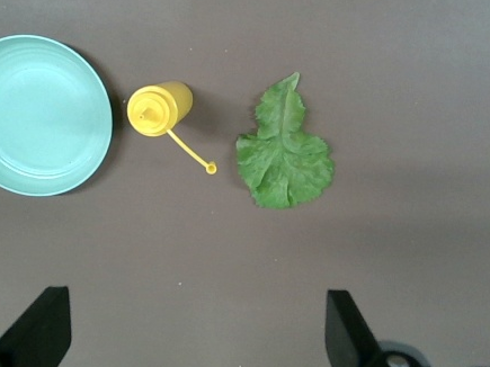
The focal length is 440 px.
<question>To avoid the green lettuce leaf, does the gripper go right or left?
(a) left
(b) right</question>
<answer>a</answer>
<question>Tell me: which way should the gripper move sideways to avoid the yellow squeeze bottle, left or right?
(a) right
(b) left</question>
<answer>a</answer>
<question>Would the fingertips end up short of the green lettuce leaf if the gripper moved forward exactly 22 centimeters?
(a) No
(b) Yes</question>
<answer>b</answer>
